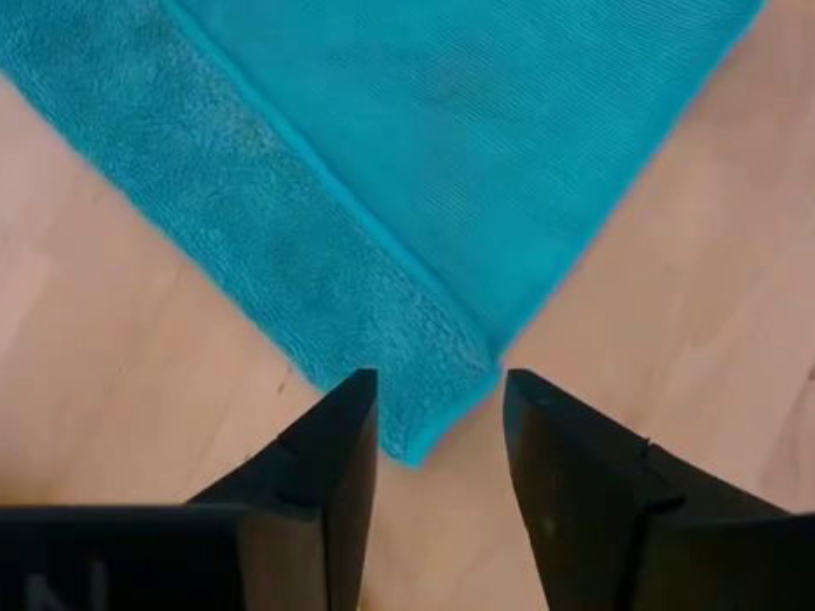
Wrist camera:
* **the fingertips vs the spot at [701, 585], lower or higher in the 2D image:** higher
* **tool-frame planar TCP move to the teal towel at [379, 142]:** 1 cm to the left, 4 cm up
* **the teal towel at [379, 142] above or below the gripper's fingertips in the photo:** above
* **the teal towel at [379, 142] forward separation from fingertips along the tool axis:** 14 cm
